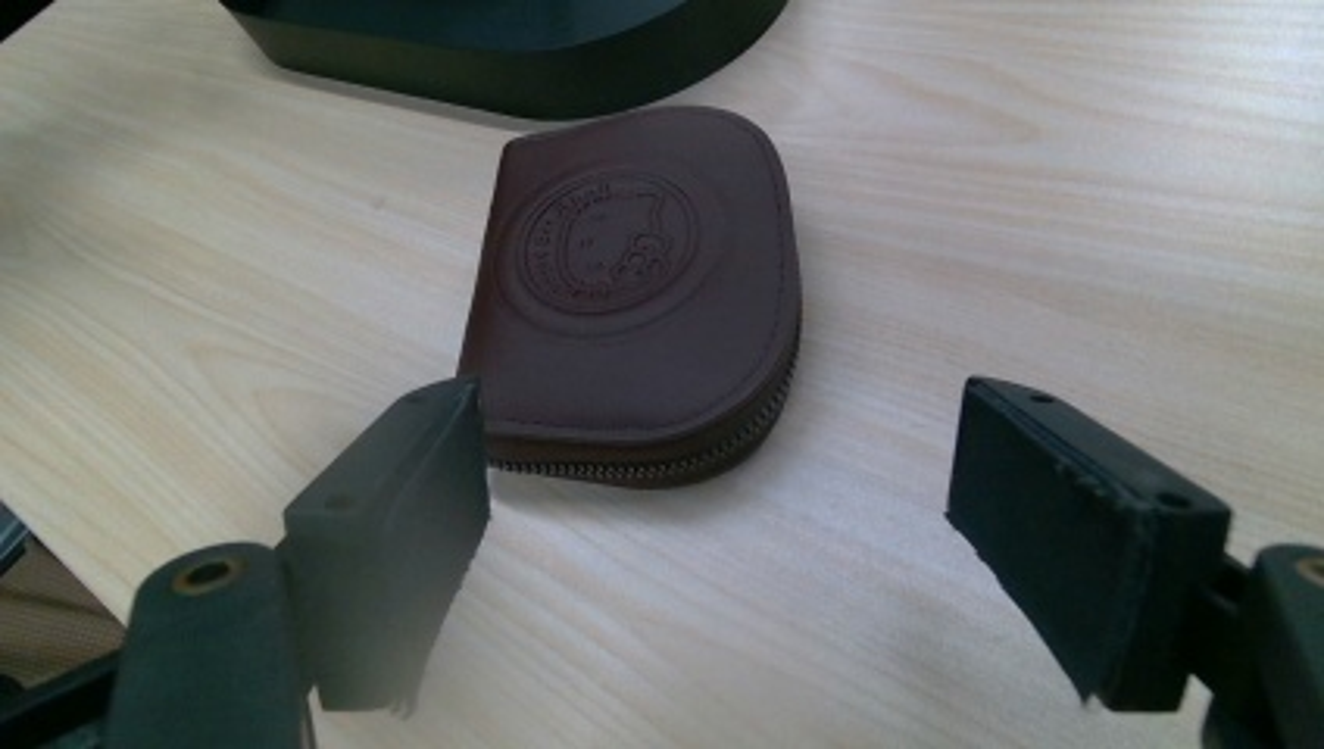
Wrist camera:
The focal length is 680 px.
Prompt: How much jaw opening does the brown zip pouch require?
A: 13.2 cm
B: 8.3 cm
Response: B

